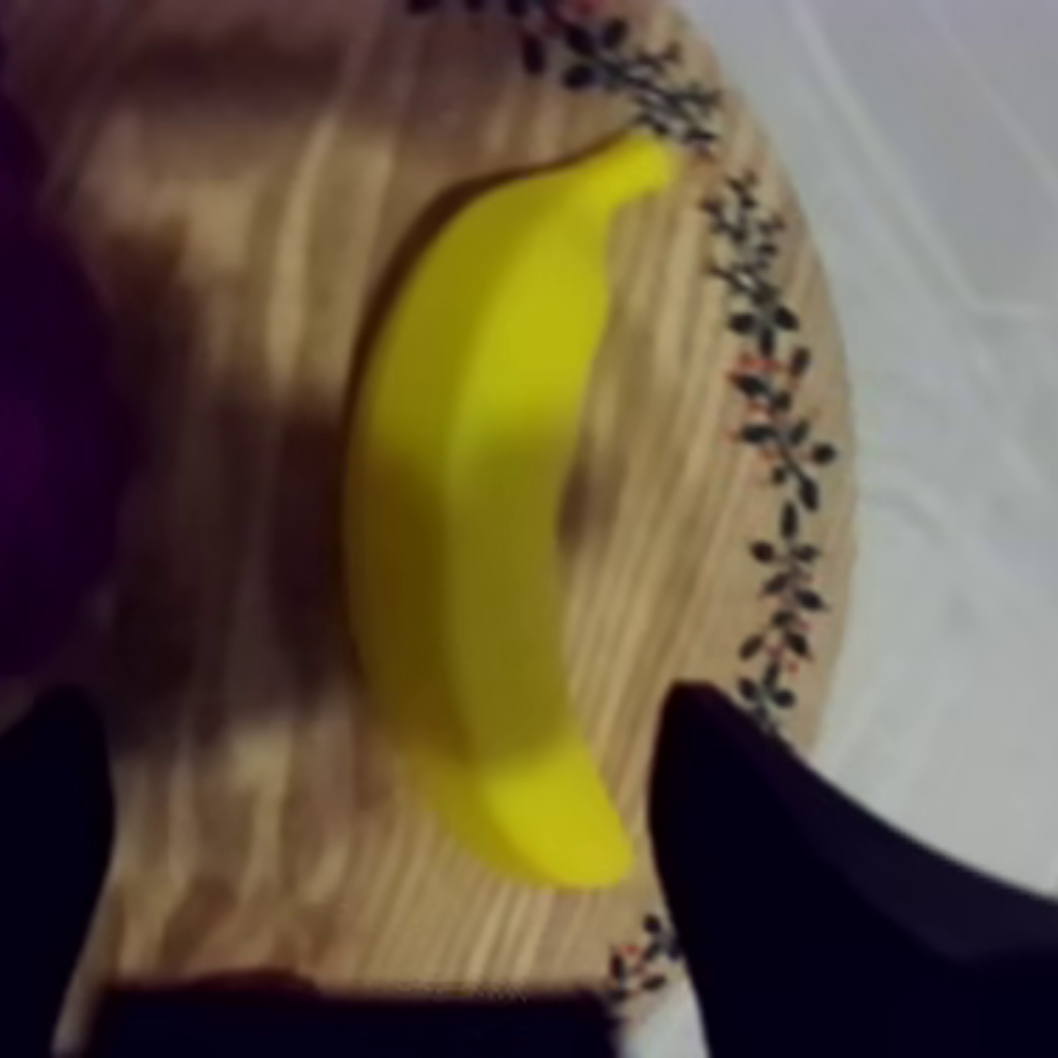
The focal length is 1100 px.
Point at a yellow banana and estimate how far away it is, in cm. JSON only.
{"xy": [476, 507], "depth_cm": 16.6}
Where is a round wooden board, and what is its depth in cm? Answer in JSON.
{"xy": [220, 170], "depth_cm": 16.6}
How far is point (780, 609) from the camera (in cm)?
23.8
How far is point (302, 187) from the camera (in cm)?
17.2
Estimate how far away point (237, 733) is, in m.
0.194
